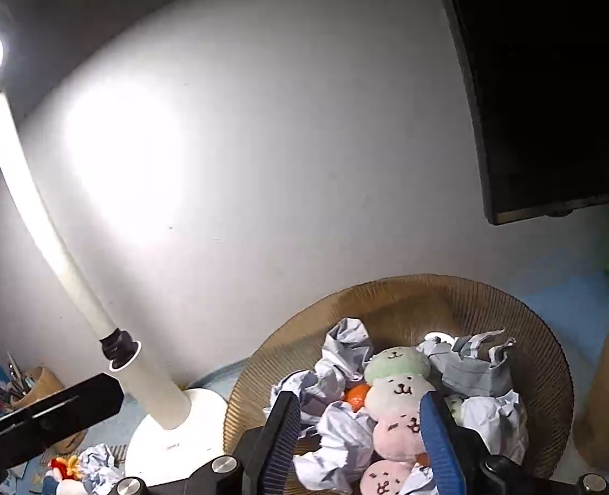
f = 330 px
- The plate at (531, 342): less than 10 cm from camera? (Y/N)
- N
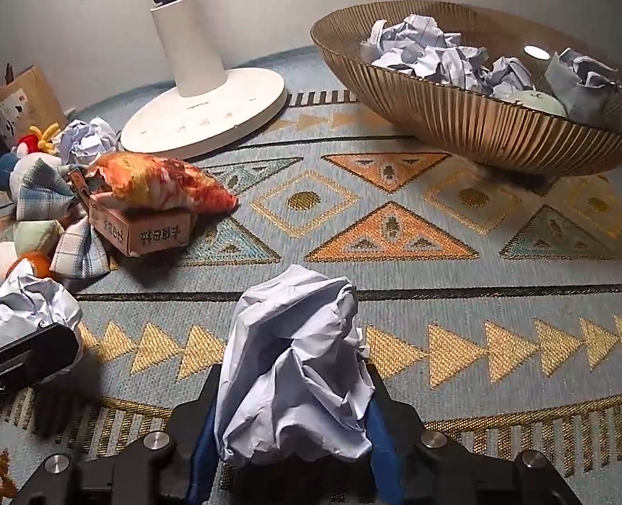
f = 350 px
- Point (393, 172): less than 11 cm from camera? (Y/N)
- N
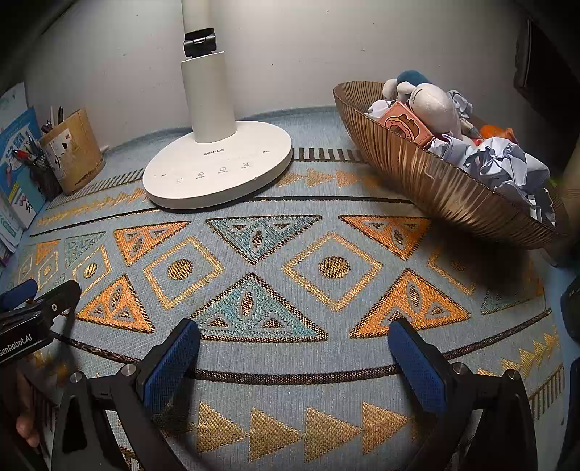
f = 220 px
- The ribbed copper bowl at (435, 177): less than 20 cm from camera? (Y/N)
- Y
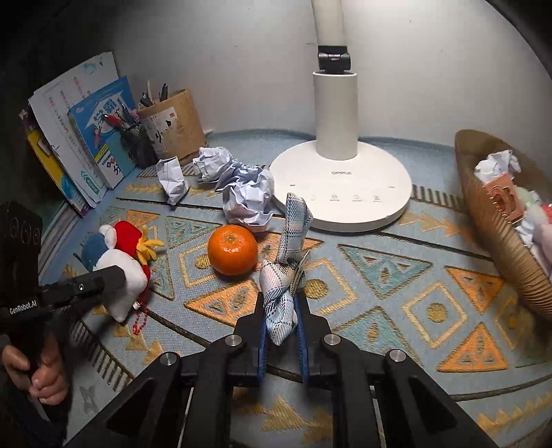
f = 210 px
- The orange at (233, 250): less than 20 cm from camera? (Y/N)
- Y
